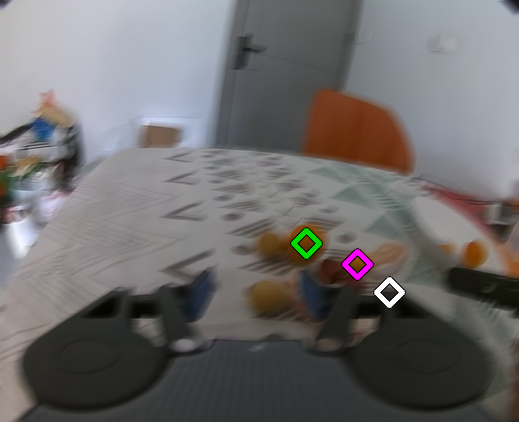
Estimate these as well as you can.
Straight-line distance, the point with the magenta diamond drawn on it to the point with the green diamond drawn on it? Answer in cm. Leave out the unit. 6
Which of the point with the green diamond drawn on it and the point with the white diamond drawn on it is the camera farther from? point with the green diamond drawn on it
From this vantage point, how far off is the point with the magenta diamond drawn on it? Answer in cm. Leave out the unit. 21
